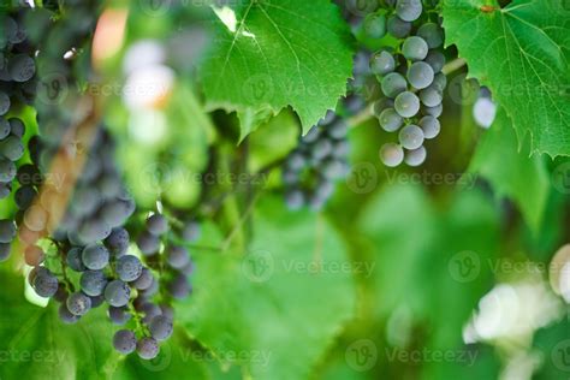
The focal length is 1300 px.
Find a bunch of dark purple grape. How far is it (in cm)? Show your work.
Position in the image: (316, 164)
Edges: (295, 209), (339, 118)
Size in the image = sqrt((339 - 295)^2 + (209 - 118)^2) = 101 px
True size ≈ 7.0 cm
Distance = focal length * true size / size in the image = 1300 * 7.0 / 101 = 90.1 cm
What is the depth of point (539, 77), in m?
0.765
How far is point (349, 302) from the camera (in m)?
0.940
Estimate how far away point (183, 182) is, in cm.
92.9
